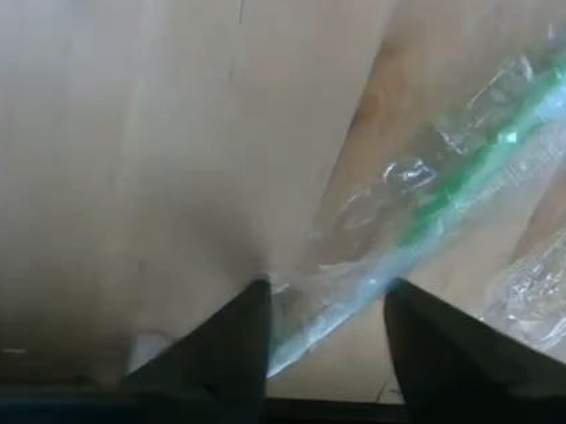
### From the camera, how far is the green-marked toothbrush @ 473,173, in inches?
4.2

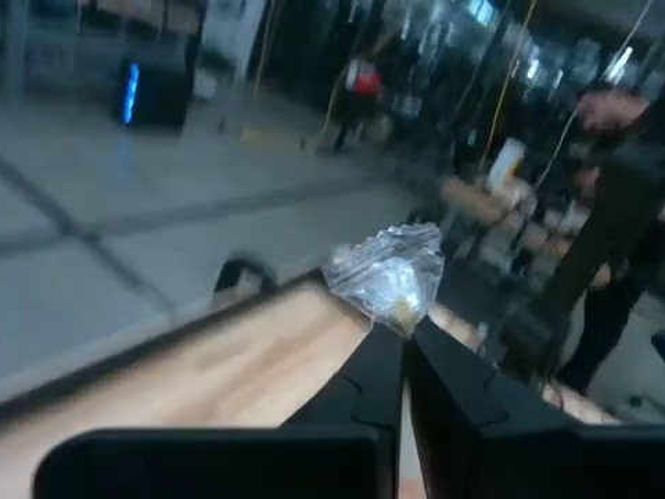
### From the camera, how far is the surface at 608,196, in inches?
20.6

